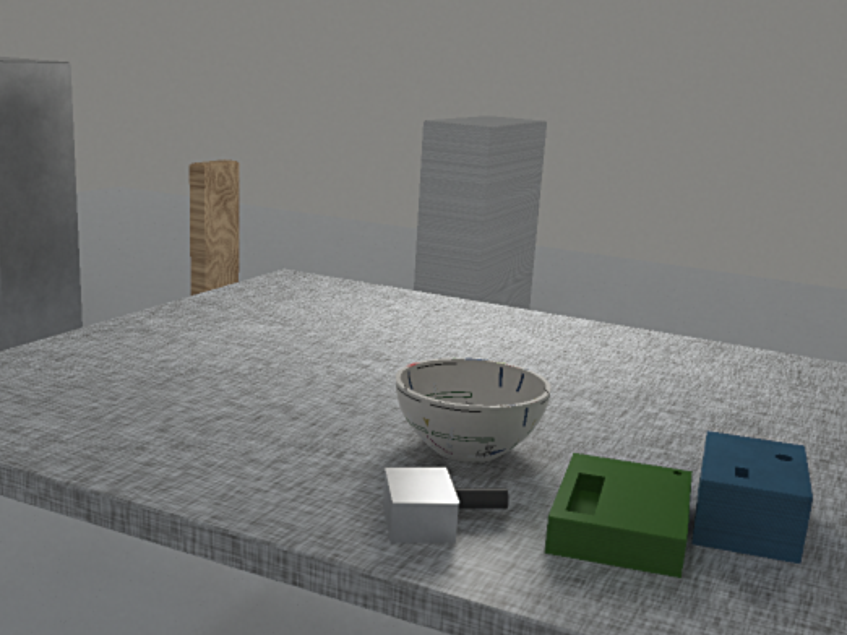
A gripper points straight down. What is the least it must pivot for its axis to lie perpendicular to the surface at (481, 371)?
81 deg

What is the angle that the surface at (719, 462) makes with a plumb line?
90 deg

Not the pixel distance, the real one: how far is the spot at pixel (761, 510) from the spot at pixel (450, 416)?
257 millimeters

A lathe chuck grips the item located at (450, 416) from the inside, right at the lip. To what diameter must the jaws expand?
131 millimeters

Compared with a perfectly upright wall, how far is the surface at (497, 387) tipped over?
20 deg

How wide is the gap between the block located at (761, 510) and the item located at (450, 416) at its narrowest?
137 millimeters

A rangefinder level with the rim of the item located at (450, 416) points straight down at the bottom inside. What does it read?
58 millimeters

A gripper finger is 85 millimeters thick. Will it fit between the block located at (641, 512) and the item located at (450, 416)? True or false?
false

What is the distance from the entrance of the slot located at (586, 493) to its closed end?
15 millimeters

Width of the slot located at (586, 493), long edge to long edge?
21 millimeters

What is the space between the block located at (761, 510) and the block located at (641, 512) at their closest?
6 millimeters

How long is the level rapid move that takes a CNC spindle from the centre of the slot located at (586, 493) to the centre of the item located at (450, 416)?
172 millimeters

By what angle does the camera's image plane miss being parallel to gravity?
15 deg

